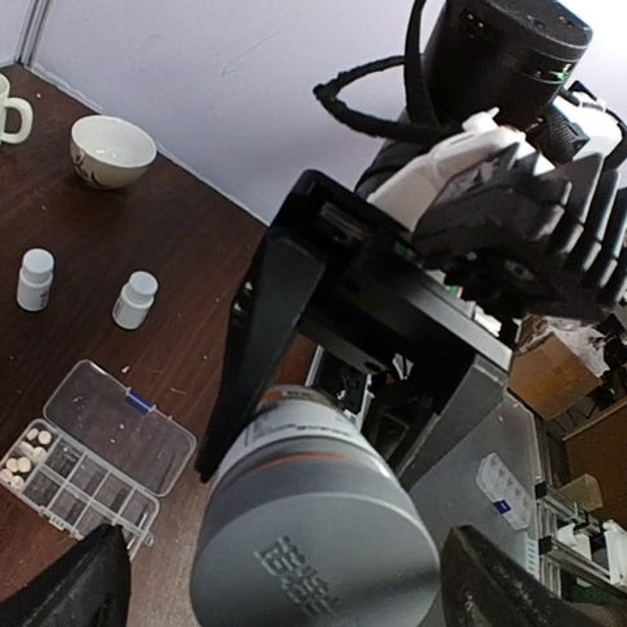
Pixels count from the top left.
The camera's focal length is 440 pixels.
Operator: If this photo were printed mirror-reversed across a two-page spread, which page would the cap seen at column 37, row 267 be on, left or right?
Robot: right
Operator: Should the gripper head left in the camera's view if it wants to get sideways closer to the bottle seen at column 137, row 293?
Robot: yes
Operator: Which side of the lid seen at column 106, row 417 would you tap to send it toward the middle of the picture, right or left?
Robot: left
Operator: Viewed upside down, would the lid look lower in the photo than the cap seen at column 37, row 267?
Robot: no
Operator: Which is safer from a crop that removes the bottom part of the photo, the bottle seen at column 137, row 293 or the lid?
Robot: the bottle
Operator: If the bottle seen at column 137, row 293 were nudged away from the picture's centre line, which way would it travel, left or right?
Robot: left
